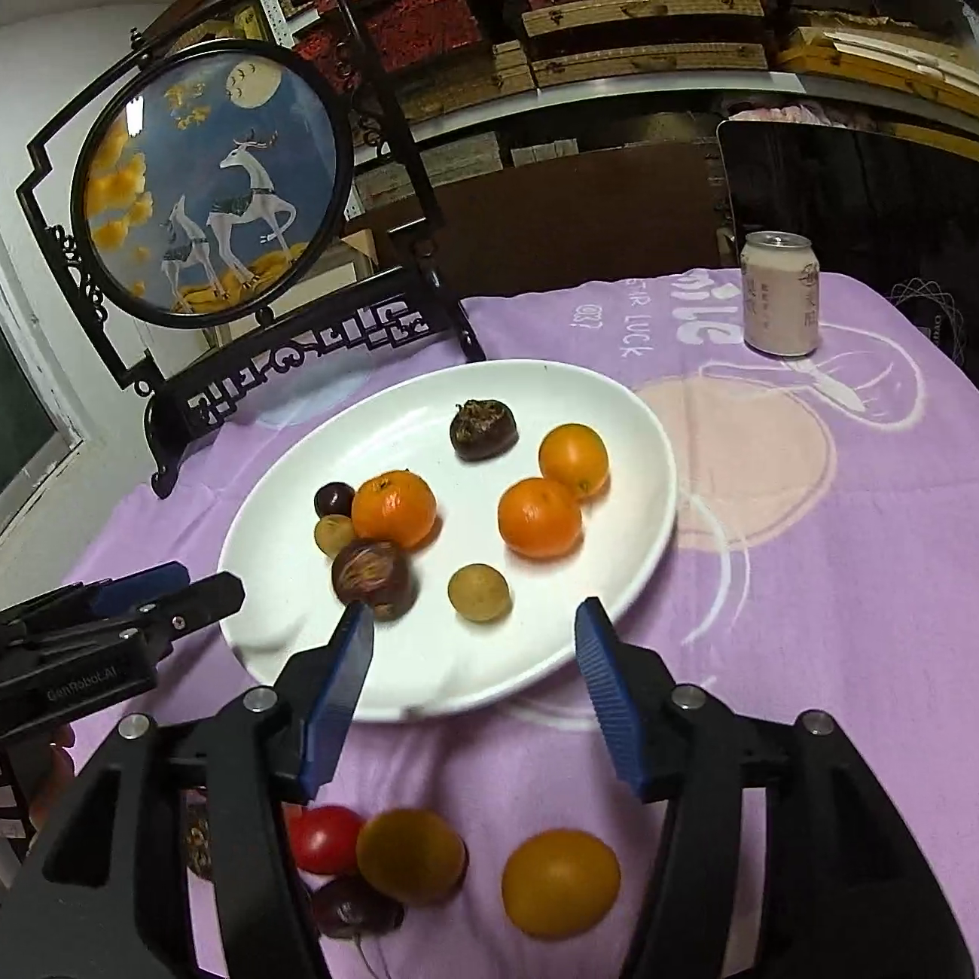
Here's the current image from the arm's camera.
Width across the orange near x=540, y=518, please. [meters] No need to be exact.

Around 0.04 m, I'd say.

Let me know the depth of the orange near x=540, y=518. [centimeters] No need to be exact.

Approximately 20 cm.

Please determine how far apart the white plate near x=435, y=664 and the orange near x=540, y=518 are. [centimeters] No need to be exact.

Looks like 8 cm.

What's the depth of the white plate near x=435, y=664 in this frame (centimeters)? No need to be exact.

That's 19 cm.

